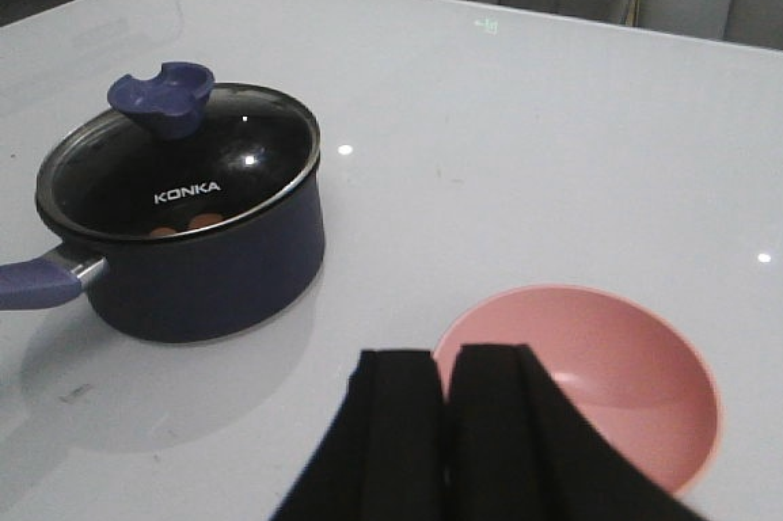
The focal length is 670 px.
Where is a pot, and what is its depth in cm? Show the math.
Location: (179, 198)
Endpoints: (145, 338), (202, 67)
Apparent span = √((202 - 145)² + (338 - 67)²) = 277 px
True span ≈ 17.0 cm
Depth = focal length · true span / apparent span = 670 · 17.0 / 277 = 41.1 cm
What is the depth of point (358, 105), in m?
0.677
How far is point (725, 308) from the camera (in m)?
0.436
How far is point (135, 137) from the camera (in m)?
0.423
